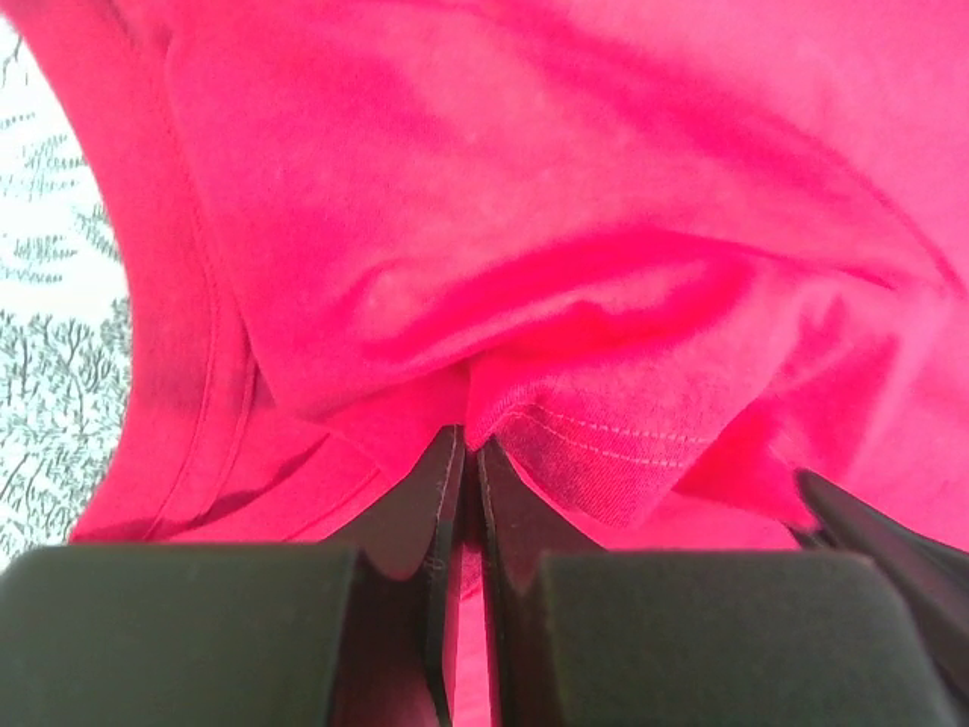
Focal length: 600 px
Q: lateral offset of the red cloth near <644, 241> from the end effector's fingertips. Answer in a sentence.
In the left-right direction, the red cloth near <644, 241> is displaced from the claw by 4.6 cm right.
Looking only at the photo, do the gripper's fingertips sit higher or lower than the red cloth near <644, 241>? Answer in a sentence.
The gripper's fingertips are lower in the photo.
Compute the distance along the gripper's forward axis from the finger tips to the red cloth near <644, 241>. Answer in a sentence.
The approach depth from the fingertips to the red cloth near <644, 241> is about 4.3 cm.
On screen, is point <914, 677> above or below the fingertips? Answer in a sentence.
In the picture, point <914, 677> is below the fingertips.
